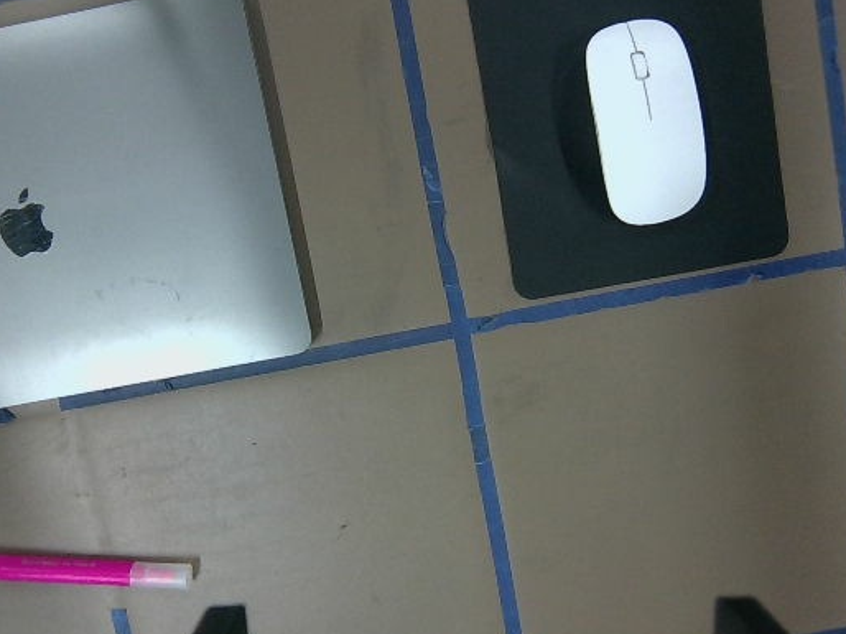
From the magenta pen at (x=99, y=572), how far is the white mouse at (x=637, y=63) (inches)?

17.3 in.

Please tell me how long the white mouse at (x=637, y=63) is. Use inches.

4.3 in.

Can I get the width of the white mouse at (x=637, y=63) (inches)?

2.3 in.

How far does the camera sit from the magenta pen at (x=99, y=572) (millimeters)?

477 mm.

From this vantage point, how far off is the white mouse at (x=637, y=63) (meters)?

0.418 m.

